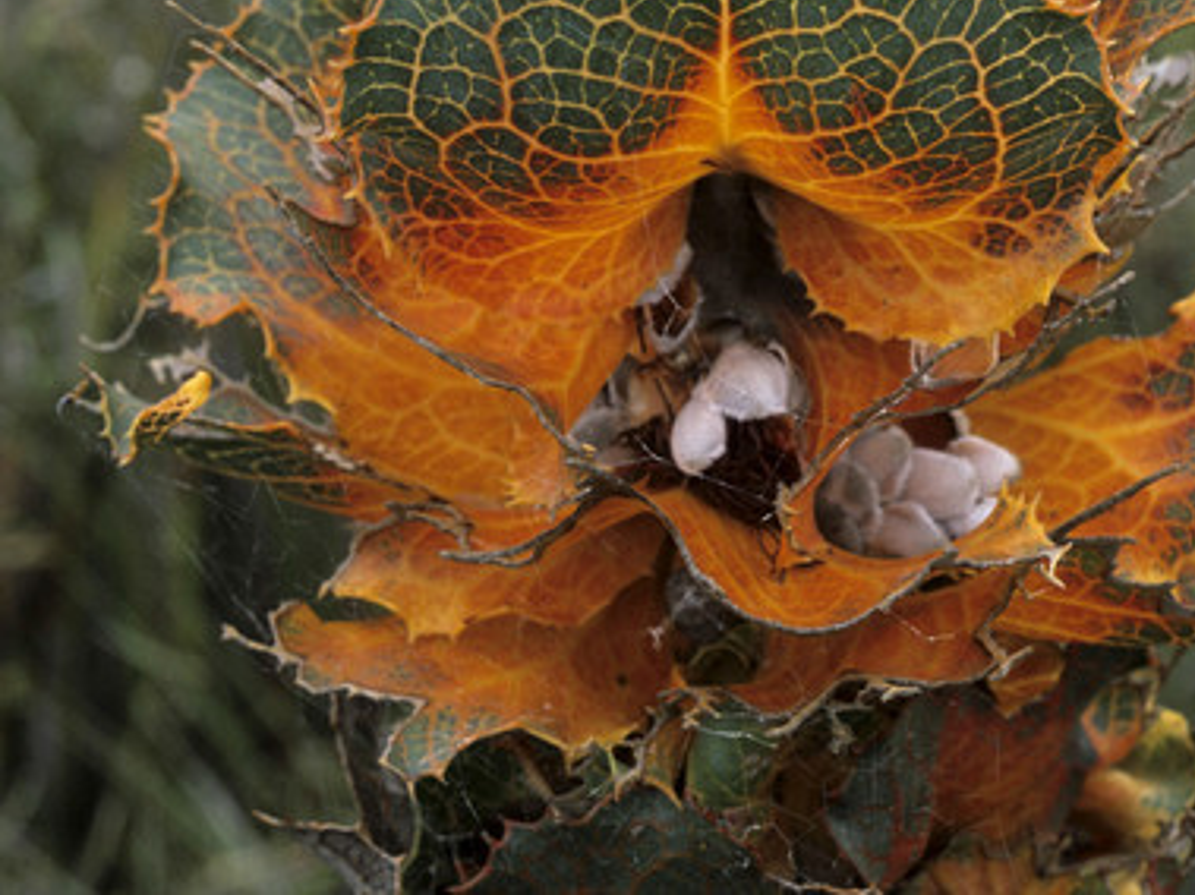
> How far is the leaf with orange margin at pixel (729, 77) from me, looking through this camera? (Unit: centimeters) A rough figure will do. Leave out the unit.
43
